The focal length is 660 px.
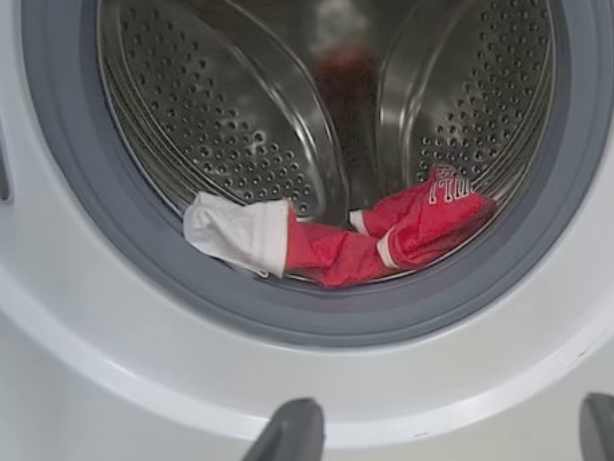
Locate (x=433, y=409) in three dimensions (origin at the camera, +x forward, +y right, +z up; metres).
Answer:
(0.456, 0.091, -0.131)

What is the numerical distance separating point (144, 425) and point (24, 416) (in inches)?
2.96

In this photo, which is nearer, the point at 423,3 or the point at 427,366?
the point at 427,366

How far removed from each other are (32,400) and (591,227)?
0.38 metres

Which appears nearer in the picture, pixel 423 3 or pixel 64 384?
pixel 64 384

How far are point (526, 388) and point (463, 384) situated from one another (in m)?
0.04

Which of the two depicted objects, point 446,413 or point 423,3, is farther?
point 423,3

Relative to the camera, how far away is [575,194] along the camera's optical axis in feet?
1.26

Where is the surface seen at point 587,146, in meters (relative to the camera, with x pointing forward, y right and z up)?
(0.372, 0.167, 0.051)

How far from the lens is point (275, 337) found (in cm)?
44.4

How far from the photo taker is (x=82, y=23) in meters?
0.37

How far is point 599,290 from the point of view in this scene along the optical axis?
0.41 meters

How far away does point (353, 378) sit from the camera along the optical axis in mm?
453

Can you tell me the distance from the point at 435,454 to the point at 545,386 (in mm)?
97

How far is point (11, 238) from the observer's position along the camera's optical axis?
1.379 feet

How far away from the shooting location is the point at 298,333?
0.44 m

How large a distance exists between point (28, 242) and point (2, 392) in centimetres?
10.5

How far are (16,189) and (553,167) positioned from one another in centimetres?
30.9

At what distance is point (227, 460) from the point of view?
0.47 meters

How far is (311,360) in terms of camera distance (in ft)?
1.47

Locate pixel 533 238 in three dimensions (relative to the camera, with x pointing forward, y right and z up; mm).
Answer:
(400, 144, -4)
